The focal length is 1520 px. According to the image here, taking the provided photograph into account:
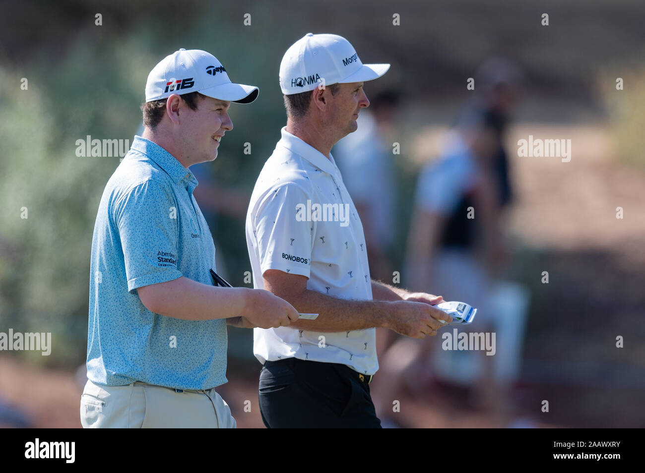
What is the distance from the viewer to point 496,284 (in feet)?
38.4

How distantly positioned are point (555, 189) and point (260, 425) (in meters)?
12.2

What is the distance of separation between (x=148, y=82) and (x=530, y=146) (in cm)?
2171

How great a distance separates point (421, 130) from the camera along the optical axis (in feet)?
84.6

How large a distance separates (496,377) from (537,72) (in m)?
21.2

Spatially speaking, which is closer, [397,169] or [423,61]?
[397,169]

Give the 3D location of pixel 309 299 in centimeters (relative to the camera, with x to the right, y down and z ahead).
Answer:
(-5, 23, 559)

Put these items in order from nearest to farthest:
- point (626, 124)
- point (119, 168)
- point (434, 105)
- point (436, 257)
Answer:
point (119, 168), point (436, 257), point (626, 124), point (434, 105)

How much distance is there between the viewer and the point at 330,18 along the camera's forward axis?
31906mm

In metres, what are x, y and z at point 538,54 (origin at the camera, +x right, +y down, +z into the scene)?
(4.72, -3.98, 33.34)

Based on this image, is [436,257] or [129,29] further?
[129,29]

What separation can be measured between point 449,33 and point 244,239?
21976mm

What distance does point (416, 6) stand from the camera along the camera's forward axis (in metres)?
35.7

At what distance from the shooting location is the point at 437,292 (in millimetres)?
11195

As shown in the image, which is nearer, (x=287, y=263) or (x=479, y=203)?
(x=287, y=263)

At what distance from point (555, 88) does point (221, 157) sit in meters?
18.6

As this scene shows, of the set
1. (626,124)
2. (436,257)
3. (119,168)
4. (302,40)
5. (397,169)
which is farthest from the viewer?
(626,124)

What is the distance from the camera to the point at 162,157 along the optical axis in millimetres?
5105

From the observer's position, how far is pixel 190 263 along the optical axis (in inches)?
201

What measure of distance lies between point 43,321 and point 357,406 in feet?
28.6

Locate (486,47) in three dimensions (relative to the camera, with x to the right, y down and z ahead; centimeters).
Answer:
(362, -418, 3366)

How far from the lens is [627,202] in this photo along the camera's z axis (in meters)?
22.7

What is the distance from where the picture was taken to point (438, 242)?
36.0 ft
